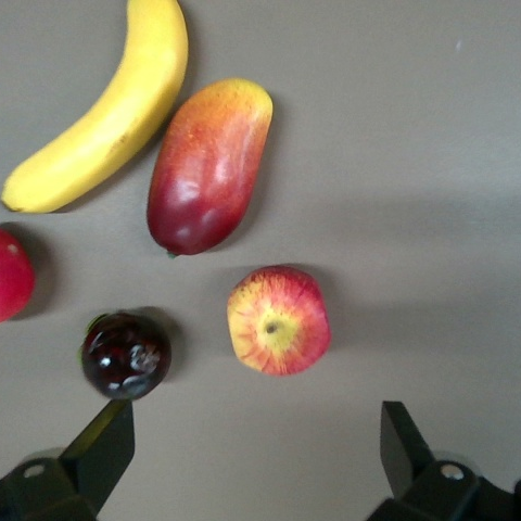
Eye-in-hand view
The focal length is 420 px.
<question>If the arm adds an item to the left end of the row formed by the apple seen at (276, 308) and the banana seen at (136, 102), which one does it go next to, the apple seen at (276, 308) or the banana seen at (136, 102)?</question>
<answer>the banana</answer>
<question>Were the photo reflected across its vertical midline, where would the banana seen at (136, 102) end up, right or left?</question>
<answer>right</answer>
